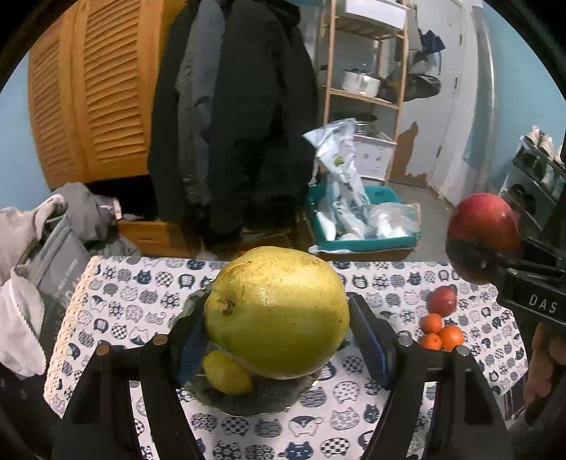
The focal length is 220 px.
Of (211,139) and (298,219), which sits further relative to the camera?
(298,219)

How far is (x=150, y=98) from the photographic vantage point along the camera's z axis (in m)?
0.434

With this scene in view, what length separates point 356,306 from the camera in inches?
3.63

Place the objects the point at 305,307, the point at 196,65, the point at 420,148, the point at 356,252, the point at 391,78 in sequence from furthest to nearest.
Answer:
the point at 420,148, the point at 391,78, the point at 356,252, the point at 196,65, the point at 305,307

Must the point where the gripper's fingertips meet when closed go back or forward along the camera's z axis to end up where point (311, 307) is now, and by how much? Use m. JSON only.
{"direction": "back", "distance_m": 0.052}

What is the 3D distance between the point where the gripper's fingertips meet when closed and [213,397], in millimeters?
257

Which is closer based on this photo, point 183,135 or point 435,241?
point 183,135

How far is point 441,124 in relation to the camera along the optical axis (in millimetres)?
1270

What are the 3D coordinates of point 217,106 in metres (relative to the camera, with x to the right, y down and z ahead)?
(-0.144, -0.299, 0.411)

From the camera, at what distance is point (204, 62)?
1.177ft

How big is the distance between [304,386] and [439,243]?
1.310 metres

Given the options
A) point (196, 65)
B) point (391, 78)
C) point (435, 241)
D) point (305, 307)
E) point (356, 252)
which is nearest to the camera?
point (305, 307)

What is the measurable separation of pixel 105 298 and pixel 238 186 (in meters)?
0.421

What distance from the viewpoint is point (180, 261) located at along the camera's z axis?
424 mm

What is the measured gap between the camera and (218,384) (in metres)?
0.238

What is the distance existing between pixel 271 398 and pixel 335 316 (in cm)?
28.2

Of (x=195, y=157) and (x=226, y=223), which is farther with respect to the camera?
(x=226, y=223)

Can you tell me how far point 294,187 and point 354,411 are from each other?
56.4 cm

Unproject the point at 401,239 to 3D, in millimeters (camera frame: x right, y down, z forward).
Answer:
(355, 2, 572)

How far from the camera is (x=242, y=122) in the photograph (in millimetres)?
434

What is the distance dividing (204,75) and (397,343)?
0.564m

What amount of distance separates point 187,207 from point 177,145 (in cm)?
19.0

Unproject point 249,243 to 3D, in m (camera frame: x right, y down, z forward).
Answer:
(-0.125, 0.018, 0.859)

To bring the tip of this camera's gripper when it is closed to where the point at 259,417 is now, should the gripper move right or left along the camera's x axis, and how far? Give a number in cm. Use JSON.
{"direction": "left", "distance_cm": 3.2}

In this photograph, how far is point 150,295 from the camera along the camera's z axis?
371 millimetres

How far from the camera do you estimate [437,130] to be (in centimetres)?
130.8

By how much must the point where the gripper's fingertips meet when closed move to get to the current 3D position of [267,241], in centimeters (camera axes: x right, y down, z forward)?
(-5.3, -2.6, 71.9)
